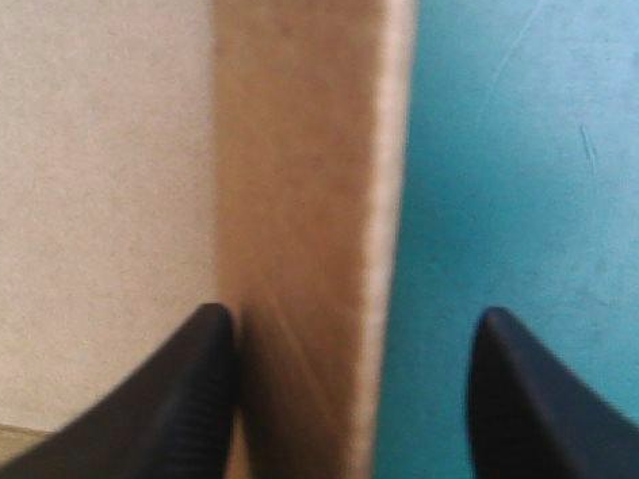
Point x=444, y=153 lies at roughly 16cm from the camera.
Seen from the camera, point x=27, y=426 lies at a depth of 20cm.
Between point x=437, y=414 and point x=444, y=153, the distance is 7cm.
From where the picture was taken, point x=481, y=448 is about 11cm away.
The range from the camera to point x=437, y=414 is 18cm.
